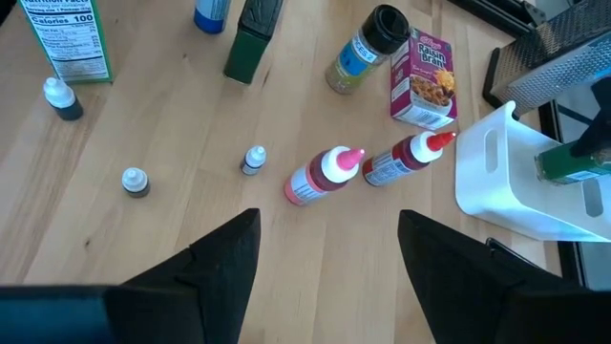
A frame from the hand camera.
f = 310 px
For horizontal centring in the image, the small raisin-bran box at pixel 423,79 has to move to the left.
To get to the spot where the black-capped spice jar at pixel 360,53 is, the small raisin-bran box at pixel 423,79 should go, by the camera's axes, 0.092 meters left, 0.008 meters up and 0.067 meters back.
